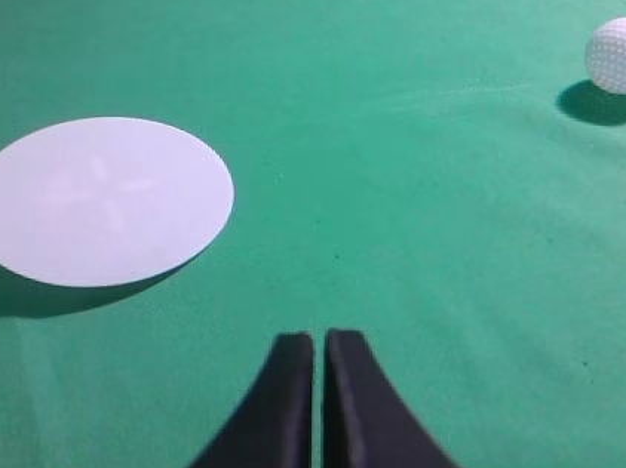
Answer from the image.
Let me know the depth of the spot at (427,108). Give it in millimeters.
Depth: 396 mm.
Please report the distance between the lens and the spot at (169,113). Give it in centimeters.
It's roughly 40 cm from the lens.
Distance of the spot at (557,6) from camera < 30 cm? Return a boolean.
False
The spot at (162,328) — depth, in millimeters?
About 292 mm.
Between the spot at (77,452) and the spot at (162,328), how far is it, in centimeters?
Estimated: 6 cm.
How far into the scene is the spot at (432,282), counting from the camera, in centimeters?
Estimated at 30 cm.
